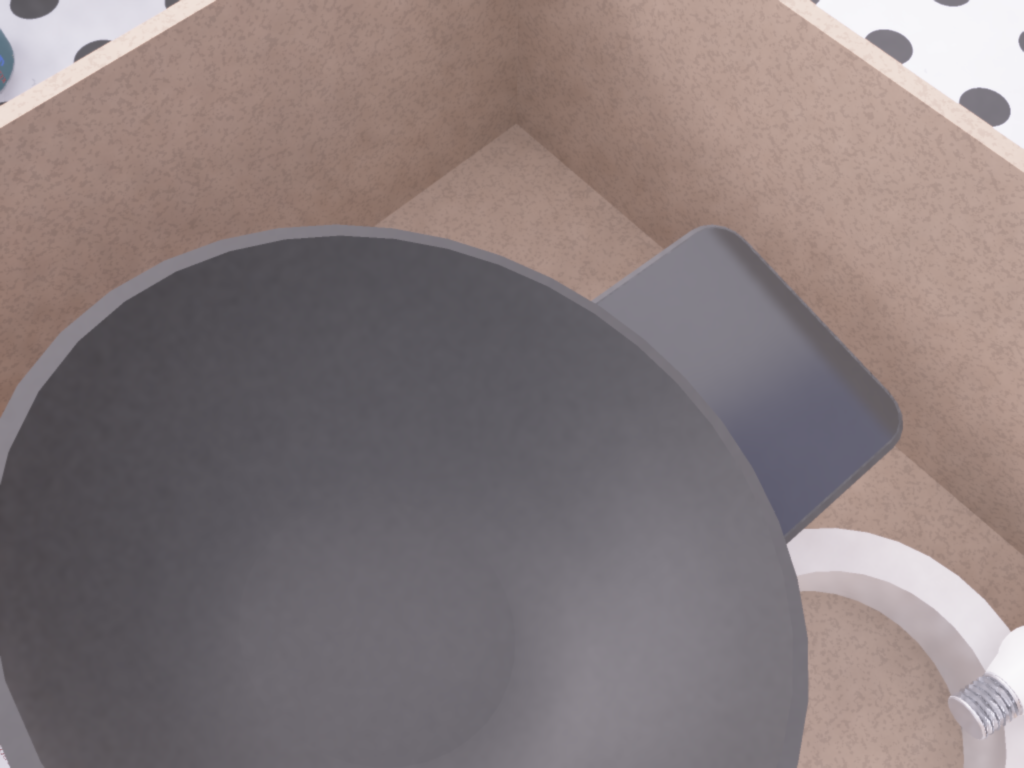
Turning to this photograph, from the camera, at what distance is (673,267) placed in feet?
0.761

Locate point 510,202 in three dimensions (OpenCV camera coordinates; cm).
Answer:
(-0.1, -6.5, 33.4)

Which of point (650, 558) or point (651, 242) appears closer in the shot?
point (650, 558)

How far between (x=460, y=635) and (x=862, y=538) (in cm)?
13.1

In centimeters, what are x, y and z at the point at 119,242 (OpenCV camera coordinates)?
(-10.4, -3.8, 24.7)

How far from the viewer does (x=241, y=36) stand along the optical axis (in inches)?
8.97

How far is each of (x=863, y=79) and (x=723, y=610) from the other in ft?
0.409

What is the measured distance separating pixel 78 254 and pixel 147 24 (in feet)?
0.206

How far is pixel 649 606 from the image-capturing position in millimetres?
185

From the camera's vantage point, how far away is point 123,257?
252 mm

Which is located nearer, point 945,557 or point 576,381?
point 576,381

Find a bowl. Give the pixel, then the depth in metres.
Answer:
(382, 528), 0.189 metres

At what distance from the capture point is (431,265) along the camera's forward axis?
0.626ft

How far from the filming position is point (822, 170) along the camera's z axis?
9.48 inches

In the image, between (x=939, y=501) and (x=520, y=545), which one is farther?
(x=939, y=501)

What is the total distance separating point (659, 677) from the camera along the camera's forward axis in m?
0.175

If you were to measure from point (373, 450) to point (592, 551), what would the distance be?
5.1cm

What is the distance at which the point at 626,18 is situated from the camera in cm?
26.2
